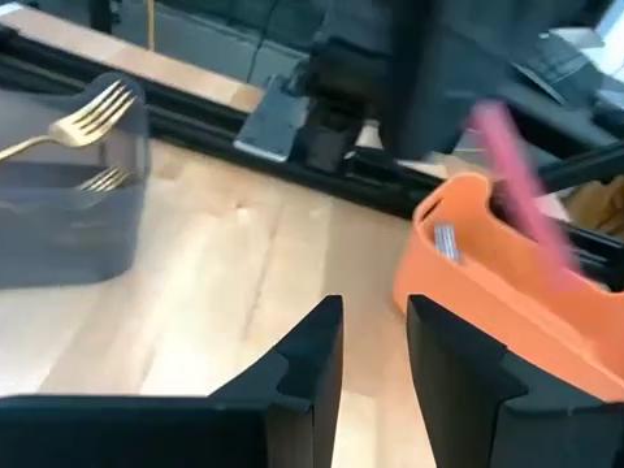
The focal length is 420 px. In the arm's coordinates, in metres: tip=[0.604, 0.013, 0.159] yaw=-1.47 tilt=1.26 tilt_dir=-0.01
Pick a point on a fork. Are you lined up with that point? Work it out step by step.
Fork: at (79, 129)
Where the gripper would land, going straight down: below the picture
Error right in the picture: about -0.165 m
Error up in the picture: about 0.202 m
Picture right, in the arm's axes = (cos(yaw), sin(yaw)) = (cos(-1.47), sin(-1.47)) = (0.101, -0.995)
Picture up, in the arm's axes = (-sin(yaw), cos(yaw)) = (0.995, 0.101)
Move = error right * picture right + error up * picture up = -0.165 * (0.101, -0.995) + 0.202 * (0.995, 0.101) = (0.184, 0.185) m
New position = tip + move = (0.604, 0.013) + (0.184, 0.185) = (0.788, 0.198) m
Length of the move = sqrt(0.184^2 + 0.185^2) = 0.261 m
Lined up (within 0.02 m)? 0.261 >= 0.02, so no
